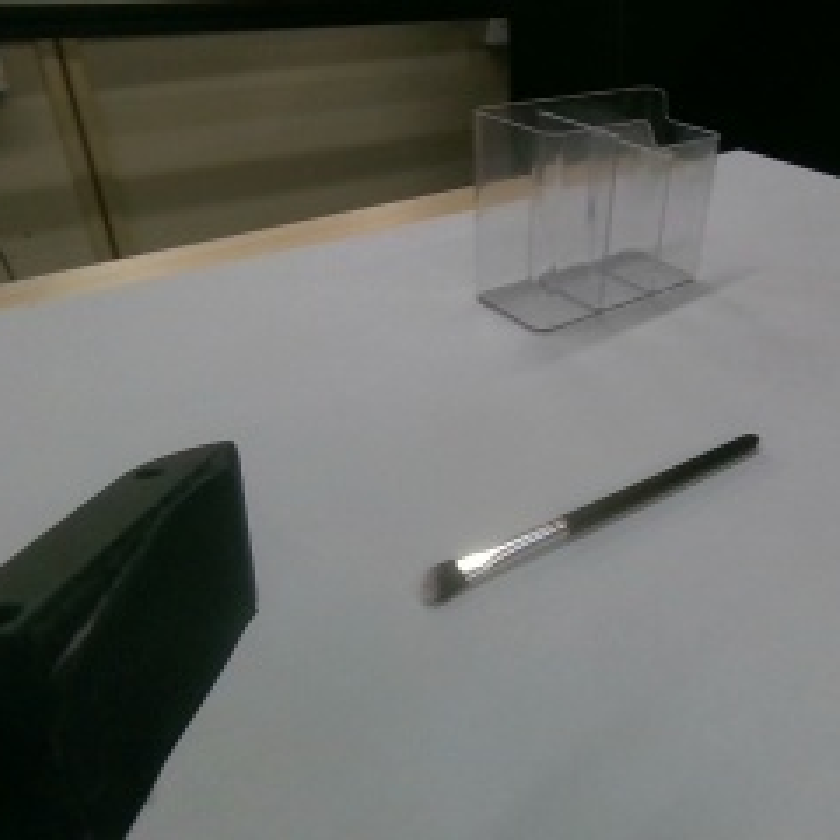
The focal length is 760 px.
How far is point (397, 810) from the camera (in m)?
0.182
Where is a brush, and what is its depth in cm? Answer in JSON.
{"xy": [453, 575], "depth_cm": 24.5}
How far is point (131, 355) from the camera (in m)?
0.357
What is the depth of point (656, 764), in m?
0.194
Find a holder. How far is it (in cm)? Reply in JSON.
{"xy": [593, 166], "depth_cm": 35.7}
